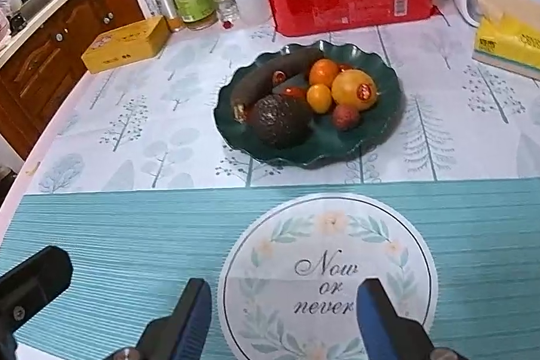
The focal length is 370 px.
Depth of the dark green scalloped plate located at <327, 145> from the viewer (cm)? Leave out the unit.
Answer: 42.0
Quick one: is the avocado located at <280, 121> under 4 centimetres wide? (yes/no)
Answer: No.
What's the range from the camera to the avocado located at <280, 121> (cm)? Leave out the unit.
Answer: 39.3
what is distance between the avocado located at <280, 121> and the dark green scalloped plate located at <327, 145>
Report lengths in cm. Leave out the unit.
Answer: 6.5
